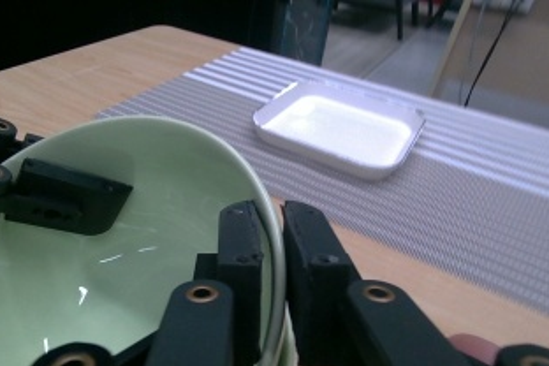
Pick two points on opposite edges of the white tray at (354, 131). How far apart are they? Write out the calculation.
Physical size ~ 15.3 cm
Edge pixels: (263, 107), (408, 149)
Apparent size = sqrt((408 - 263)**2 + (149 - 107)**2) = 151 px
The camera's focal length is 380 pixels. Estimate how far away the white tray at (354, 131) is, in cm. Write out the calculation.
Distance from the camera = focal length * physical size / apparent size = 380 * 15.3 / 151 = 38.5 cm
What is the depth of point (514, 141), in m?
0.416
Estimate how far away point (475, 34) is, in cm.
131.3
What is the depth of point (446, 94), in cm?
147.4
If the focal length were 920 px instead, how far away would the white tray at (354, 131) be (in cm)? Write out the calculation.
Distance from the camera = focal length * physical size / apparent size = 920 * 15.3 / 151 = 93.2 cm
